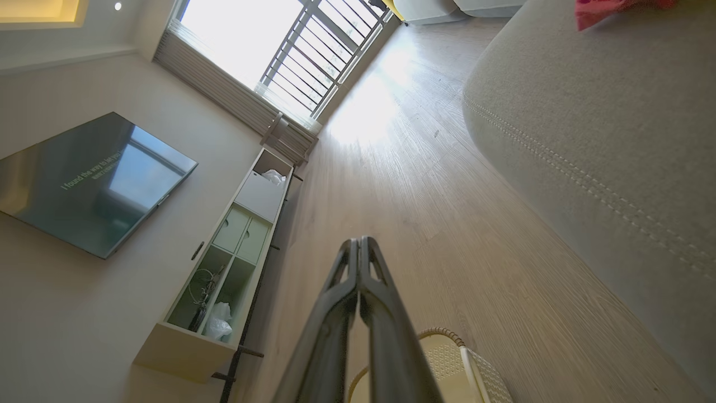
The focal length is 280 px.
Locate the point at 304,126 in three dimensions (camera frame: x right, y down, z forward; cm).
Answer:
(-60.9, -86.0, 318.2)

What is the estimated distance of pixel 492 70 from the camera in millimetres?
360

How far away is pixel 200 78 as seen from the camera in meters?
2.911

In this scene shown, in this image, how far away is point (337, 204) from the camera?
1.601 m

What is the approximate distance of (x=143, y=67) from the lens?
2.689m

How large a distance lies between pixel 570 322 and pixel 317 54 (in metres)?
3.415

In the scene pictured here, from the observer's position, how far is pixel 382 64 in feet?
8.277

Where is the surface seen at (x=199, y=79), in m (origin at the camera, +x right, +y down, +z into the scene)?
(-1.692, -1.297, 2.916)

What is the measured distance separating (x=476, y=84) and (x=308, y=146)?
2.897m

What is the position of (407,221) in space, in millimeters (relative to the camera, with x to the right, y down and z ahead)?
(172, 71, 947)

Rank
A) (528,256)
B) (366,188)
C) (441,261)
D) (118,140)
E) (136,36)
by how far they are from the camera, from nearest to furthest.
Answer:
1. (528,256)
2. (441,261)
3. (366,188)
4. (118,140)
5. (136,36)

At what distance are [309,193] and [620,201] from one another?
2108 millimetres

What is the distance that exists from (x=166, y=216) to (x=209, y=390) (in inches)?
42.53

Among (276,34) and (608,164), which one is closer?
(608,164)

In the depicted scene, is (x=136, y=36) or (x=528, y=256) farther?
(x=136, y=36)

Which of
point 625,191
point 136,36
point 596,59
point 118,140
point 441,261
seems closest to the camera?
point 625,191

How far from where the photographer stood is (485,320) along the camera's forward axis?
0.553 m

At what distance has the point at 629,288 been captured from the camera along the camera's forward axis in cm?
18.9

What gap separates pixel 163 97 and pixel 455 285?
10.056ft

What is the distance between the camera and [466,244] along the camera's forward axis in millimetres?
692

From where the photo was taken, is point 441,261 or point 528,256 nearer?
point 528,256

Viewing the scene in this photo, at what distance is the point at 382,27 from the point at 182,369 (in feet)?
10.865

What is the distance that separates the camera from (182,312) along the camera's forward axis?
132.0cm
